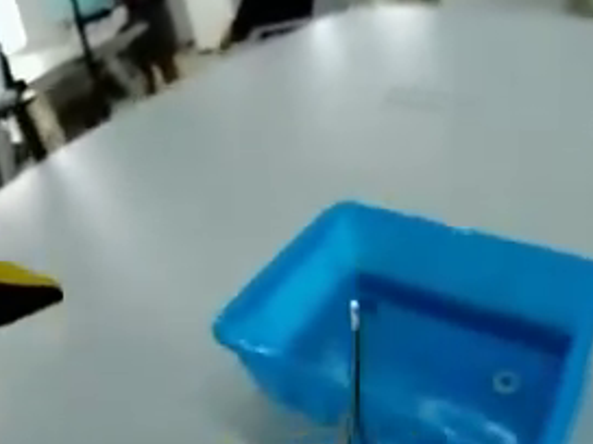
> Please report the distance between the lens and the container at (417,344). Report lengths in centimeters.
24.9
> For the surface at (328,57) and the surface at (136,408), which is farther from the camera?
surface at (328,57)
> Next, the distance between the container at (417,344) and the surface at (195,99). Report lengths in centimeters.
60.3
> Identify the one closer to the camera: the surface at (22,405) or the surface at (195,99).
surface at (22,405)
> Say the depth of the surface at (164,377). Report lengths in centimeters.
27.3
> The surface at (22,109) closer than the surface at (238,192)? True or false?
False
